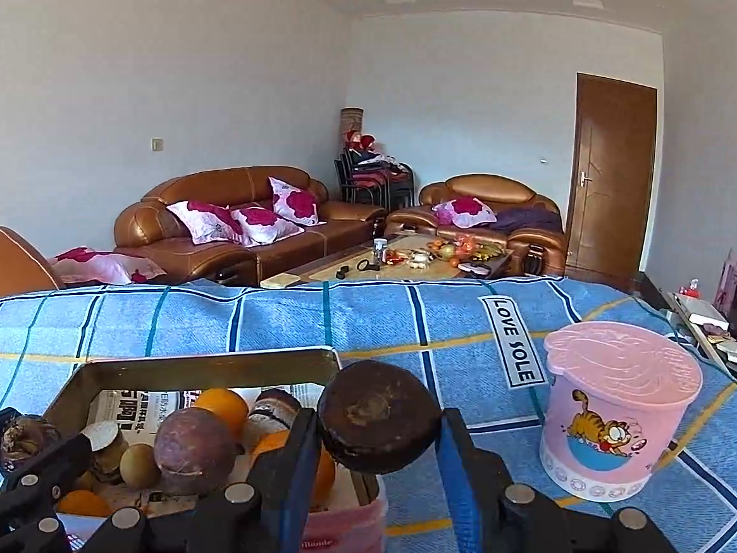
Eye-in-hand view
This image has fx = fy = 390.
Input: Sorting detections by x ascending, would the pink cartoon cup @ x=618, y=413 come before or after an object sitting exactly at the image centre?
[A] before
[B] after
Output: [B]
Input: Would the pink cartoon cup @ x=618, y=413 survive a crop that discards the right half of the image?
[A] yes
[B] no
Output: [B]
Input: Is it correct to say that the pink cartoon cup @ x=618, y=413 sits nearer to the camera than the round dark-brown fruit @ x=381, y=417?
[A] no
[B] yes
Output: [A]
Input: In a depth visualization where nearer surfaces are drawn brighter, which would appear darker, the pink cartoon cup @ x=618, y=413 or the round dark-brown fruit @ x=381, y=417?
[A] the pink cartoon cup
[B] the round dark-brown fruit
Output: [A]
